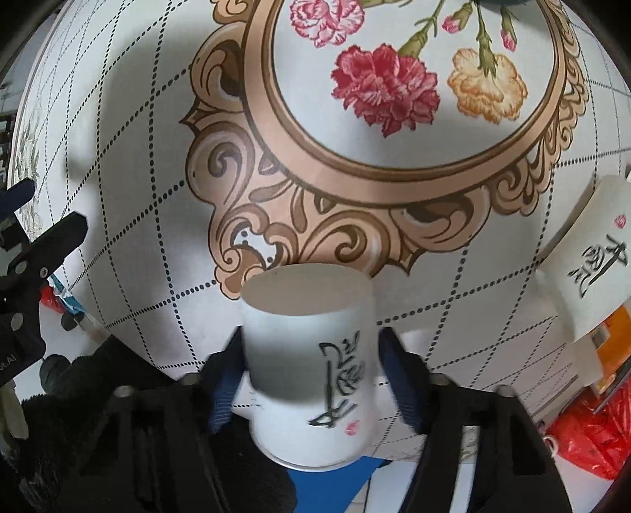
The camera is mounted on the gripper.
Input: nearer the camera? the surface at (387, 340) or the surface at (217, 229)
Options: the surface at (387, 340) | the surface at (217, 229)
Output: the surface at (387, 340)
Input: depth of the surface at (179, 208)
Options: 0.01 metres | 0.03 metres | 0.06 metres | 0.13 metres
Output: 0.13 metres
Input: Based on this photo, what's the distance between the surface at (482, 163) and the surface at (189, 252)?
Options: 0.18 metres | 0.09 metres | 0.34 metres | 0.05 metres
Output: 0.18 metres
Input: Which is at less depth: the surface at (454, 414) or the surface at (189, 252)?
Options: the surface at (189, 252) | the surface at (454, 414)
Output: the surface at (454, 414)
